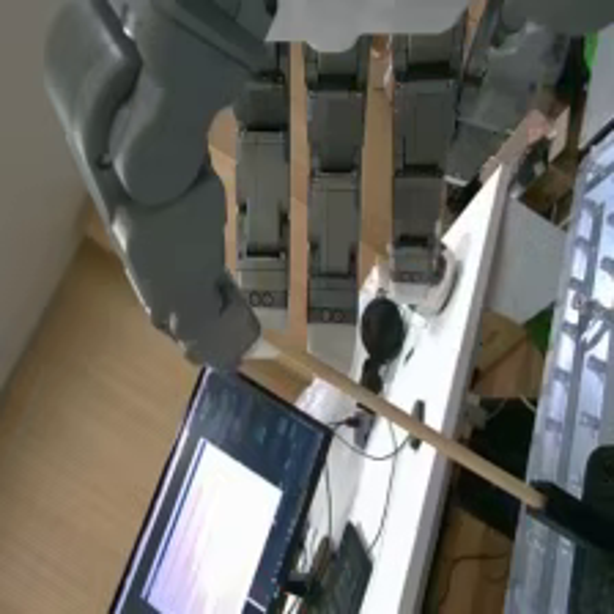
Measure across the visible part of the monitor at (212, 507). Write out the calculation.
Actual size ≈ 32.0 cm
Endpoints: (160, 487), (298, 540)
Apparent size = √((298 - 160)² + (540 - 487)²) = 148 px
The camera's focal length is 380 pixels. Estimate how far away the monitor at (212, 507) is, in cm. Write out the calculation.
Distance from the camera = focal length × actual size / apparent size = 380 × 32.0 / 148 = 82.2 cm
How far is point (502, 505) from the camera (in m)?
0.751
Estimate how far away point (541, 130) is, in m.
1.773
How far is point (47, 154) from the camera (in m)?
1.928
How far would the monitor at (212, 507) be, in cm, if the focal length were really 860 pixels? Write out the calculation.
Distance from the camera = focal length × actual size / apparent size = 860 × 32.0 / 148 = 185.9 cm
